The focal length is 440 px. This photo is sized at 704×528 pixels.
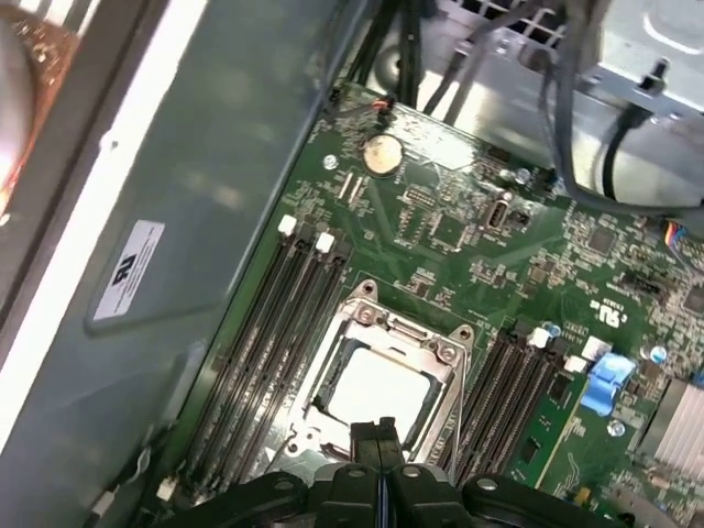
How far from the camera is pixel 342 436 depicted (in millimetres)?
225

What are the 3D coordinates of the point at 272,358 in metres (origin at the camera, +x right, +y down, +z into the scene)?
(-0.041, 0.047, 0.229)

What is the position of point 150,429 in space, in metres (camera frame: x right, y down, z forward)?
(-0.098, 0.079, 0.213)

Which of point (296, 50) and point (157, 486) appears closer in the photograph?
point (296, 50)

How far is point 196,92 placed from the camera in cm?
11.7

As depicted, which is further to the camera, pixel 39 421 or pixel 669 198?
pixel 669 198

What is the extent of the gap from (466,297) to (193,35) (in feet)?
0.597

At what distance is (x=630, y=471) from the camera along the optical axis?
226 mm

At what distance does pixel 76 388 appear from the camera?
12.4 cm

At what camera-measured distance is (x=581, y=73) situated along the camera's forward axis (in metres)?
0.157

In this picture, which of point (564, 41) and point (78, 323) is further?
point (564, 41)

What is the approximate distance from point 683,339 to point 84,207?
0.270 m

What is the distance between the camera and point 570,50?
15.9cm

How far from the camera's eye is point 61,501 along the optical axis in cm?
15.1

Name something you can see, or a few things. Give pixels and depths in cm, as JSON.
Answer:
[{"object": "silver cpu cover", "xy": [404, 336], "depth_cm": 22.4}]

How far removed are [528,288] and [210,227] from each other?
160 millimetres

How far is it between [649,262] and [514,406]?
0.103 metres

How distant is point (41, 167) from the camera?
82 mm
